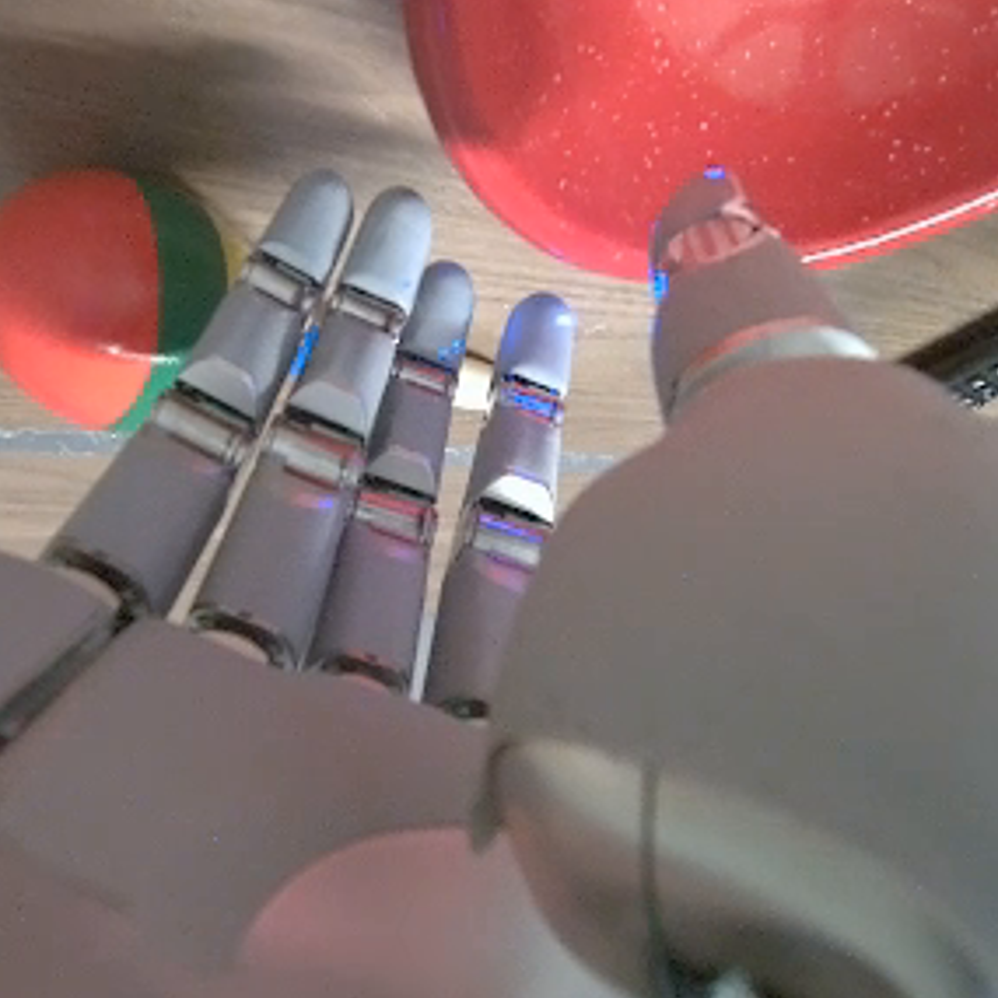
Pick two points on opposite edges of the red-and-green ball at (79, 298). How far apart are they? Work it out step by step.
Physical span ≈ 5.2 cm
Edges: (21, 386), (159, 179)
Span in the image = √((159 − 21)² + (386 − 179)²) = 249 px
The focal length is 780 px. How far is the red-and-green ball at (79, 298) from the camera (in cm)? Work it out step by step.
Distance = focal length × physical span / span in the image = 780 × 5.2 / 249 = 16.3 cm
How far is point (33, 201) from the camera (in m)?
0.164
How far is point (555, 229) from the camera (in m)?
0.162
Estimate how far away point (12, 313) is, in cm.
16.4
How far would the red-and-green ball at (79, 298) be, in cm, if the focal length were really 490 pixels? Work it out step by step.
Distance = focal length × physical span / span in the image = 490 × 5.2 / 249 = 10.2 cm
